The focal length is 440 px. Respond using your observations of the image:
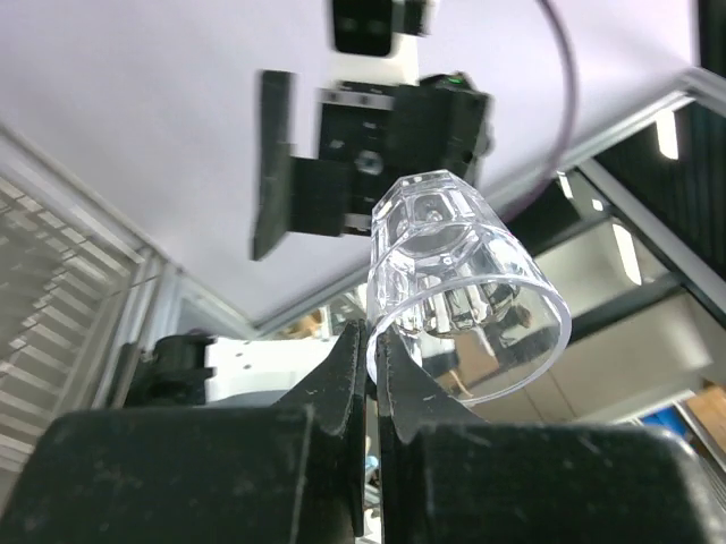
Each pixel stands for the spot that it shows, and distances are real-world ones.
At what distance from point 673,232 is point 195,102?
14.845 ft

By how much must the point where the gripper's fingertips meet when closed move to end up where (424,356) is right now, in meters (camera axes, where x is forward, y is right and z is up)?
(0.017, 0.020, -0.012)

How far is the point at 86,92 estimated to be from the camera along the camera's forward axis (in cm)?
59.4

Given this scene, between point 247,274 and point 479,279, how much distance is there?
786mm

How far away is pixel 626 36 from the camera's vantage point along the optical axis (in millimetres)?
662

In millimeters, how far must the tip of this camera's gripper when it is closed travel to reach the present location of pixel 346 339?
29

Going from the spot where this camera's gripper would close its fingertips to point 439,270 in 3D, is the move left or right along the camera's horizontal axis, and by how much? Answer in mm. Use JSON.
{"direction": "right", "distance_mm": 19}

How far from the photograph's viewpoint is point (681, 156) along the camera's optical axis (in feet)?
11.177

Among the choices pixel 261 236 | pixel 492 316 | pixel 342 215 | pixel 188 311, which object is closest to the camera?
pixel 492 316

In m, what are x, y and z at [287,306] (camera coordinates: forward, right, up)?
(0.937, -0.172, -0.071)

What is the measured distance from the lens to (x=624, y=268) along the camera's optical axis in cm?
436.3

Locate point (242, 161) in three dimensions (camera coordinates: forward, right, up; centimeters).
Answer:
(70.0, -20.1, 17.6)

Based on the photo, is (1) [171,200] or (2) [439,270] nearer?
(2) [439,270]

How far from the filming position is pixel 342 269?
88.7 cm

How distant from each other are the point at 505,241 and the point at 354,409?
80 millimetres

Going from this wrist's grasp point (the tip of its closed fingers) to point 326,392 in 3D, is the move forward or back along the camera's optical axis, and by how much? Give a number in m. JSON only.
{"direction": "back", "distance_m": 0.064}

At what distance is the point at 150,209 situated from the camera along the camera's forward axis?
2.387 ft

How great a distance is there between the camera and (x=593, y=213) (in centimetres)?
477.7

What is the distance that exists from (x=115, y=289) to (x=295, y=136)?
358 millimetres

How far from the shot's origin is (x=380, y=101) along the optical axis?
0.286 meters

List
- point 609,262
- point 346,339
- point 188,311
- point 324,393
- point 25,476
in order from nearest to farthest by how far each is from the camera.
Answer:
point 25,476 → point 324,393 → point 346,339 → point 188,311 → point 609,262

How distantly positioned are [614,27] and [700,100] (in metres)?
0.201

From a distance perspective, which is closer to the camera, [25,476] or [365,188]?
[25,476]

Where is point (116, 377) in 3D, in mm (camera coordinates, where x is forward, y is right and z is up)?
(583, -335, -140)

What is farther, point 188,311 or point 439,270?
point 188,311

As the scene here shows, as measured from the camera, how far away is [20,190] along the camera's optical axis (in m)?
0.605

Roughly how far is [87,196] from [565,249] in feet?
15.794
